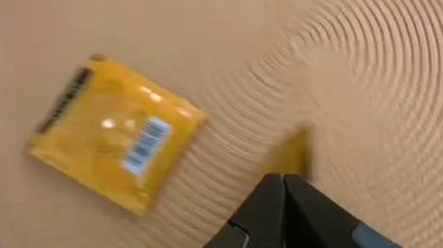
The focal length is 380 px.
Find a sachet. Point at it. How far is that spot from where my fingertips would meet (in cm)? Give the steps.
Where the fingertips would meet: at (289, 195), depth ≈ 10.9 cm
Sachet: at (116, 147), depth ≈ 19.5 cm
Forward = object depth − fingertip depth = 19.5 − 10.9 = 8.6 cm
Right of the fingertips ≈ -8.1 cm
Down from the fingertips ≈ -1.0 cm
Straight-line distance = √(forward² + right² + down²) = √(8.6² + (-8.1)² + (-1.0)²) = 11.9 cm
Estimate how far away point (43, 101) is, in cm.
21.1
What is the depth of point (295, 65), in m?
0.220
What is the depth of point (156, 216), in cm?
19.1
